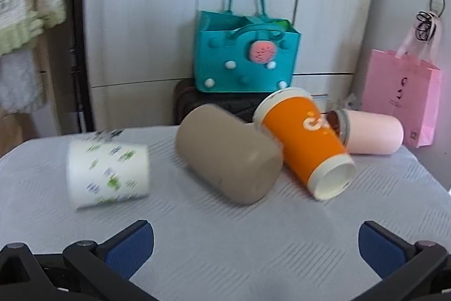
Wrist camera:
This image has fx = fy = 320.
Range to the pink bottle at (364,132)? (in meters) 0.425 m.
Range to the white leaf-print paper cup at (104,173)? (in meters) 0.278 m.
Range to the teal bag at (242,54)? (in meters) 0.857 m.
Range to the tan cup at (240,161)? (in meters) 0.305 m.
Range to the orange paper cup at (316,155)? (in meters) 0.343 m.
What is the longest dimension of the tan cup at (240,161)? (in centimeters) 11.9 cm.
